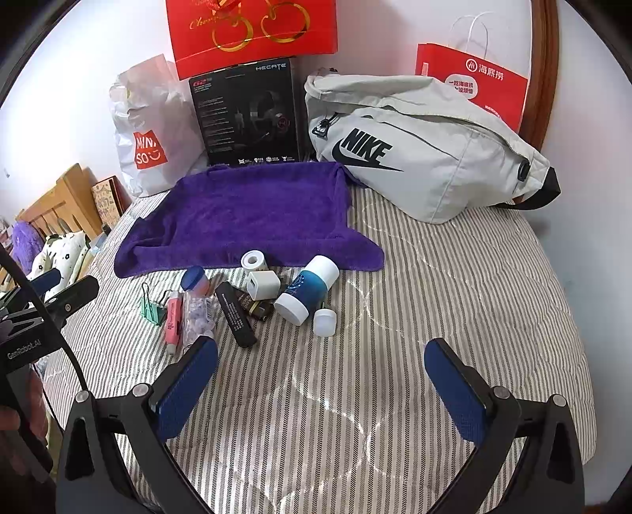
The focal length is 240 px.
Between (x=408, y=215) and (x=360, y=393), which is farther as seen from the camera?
(x=408, y=215)

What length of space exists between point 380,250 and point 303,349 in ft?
0.488

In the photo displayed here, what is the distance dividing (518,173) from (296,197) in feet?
1.172

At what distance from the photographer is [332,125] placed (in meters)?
0.387

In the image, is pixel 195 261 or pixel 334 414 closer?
pixel 334 414

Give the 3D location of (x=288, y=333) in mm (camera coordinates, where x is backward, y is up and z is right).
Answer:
(-249, -68, -35)

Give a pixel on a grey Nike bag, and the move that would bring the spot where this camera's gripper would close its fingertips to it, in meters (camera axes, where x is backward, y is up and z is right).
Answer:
[419,146], offset (-0.150, 0.200, 0.131)

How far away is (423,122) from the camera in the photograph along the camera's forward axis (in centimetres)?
27.3

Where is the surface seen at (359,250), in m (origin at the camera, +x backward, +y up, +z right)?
(-0.282, 0.021, 0.045)

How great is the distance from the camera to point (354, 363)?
0.224 meters

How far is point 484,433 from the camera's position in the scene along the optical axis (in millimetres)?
50

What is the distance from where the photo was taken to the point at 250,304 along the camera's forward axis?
0.862 ft

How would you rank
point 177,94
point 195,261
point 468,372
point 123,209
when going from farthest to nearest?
1. point 123,209
2. point 177,94
3. point 195,261
4. point 468,372

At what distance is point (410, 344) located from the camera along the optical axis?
0.231 meters

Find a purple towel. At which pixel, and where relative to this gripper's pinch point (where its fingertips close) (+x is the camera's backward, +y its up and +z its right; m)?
(245,218), offset (-0.239, 0.117, -0.122)

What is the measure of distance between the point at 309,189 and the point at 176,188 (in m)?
0.270

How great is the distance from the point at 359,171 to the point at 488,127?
0.720ft

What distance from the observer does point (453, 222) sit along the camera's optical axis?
35.0cm

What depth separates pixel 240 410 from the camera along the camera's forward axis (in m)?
0.195
